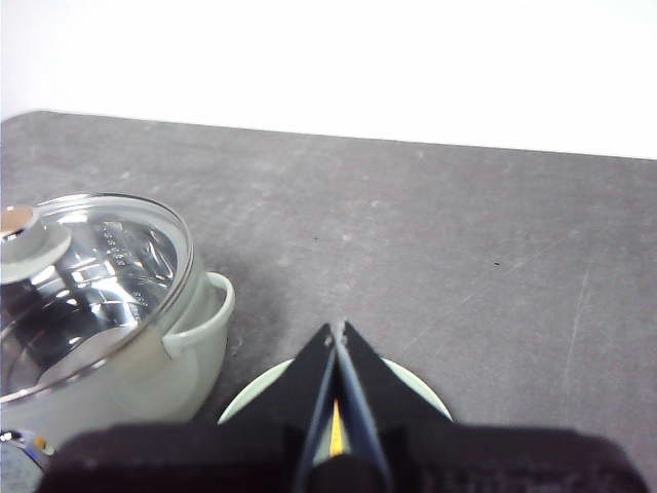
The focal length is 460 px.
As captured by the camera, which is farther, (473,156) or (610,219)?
(473,156)

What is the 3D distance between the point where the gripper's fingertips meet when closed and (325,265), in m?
0.43

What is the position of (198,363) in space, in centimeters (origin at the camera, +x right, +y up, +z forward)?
(-11.1, -9.5, 37.3)

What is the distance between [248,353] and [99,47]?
0.72 meters

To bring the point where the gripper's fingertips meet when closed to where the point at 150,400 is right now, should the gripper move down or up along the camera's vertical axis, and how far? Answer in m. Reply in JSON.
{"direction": "down", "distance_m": 0.088}

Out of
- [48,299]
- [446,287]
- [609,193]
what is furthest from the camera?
[609,193]

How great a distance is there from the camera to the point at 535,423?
38.7 centimetres

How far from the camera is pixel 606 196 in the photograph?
0.62m

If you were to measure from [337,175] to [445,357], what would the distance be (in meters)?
0.37

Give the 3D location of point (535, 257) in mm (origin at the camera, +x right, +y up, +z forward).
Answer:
(232, -14, 543)

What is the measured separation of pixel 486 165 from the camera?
0.71m

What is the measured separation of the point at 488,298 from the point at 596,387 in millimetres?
131

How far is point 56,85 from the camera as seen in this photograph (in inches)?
38.10

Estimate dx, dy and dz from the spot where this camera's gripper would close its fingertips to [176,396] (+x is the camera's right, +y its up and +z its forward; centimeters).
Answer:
(-12.5, -9.2, 22.8)

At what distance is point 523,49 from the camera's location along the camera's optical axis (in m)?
0.65

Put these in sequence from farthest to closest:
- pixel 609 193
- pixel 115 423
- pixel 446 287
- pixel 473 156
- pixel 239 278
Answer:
pixel 473 156 → pixel 609 193 → pixel 239 278 → pixel 446 287 → pixel 115 423

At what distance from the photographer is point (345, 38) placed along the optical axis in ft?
2.37

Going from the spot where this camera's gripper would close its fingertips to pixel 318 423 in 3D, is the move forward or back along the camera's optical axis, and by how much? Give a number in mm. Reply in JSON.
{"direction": "back", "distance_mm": 44}

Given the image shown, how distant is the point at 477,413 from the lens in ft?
1.31

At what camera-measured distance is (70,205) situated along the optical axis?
0.44 metres

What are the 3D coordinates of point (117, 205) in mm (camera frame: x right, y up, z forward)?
(-213, 38, 452)

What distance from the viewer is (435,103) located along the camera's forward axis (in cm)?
73.8

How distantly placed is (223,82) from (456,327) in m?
0.62

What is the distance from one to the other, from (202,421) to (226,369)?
0.06 meters

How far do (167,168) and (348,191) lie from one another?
319mm

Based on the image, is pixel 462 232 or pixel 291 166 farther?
pixel 291 166
